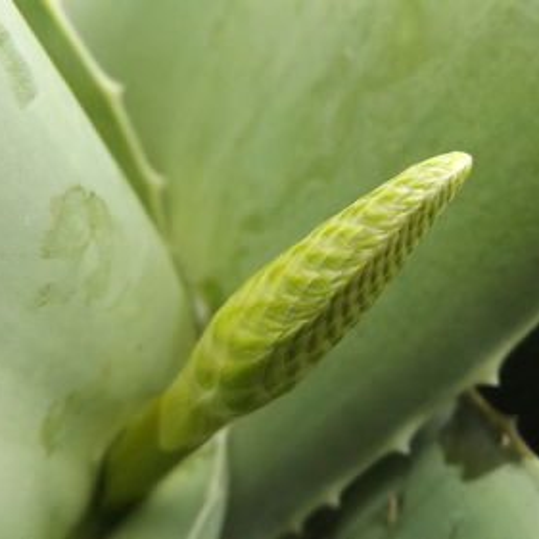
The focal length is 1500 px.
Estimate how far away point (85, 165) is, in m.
0.281
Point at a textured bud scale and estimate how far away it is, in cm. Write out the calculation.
Pixel: (279, 327)
Edge pixels: (98, 499), (463, 154)
Apparent size = √((463 - 98)² + (499 - 154)²) = 502 px
True size ≈ 8.5 cm
Distance from the camera = focal length × true size / apparent size = 1500 × 8.5 / 502 = 25.4 cm
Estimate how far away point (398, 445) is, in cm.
32.0
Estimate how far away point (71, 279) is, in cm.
27.4
